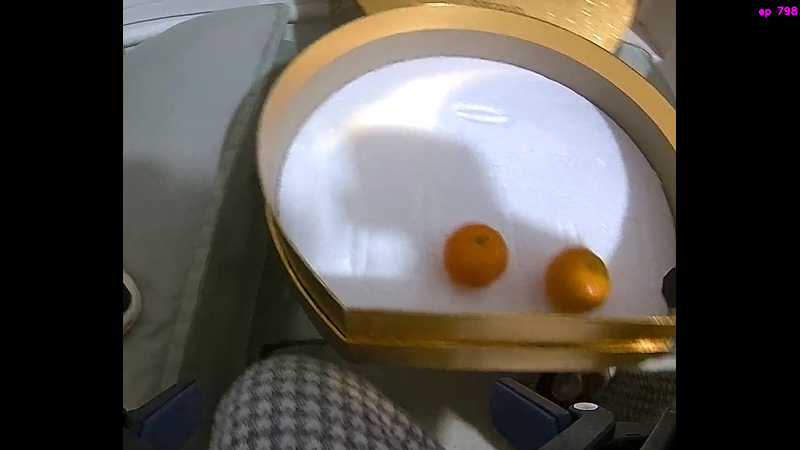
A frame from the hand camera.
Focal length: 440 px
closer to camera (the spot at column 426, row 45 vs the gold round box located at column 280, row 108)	The gold round box located at column 280, row 108.
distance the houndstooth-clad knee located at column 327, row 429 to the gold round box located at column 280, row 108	0.23 metres.
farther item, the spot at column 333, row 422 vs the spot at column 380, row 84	The spot at column 380, row 84.
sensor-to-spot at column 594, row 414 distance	0.09 metres.
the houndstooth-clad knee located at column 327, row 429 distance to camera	0.21 metres.
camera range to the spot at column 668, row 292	0.18 metres.
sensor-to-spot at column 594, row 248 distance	0.33 metres.
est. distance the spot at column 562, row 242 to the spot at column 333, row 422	0.22 metres.
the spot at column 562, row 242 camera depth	0.33 metres.
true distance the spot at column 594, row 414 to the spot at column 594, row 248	0.26 metres.
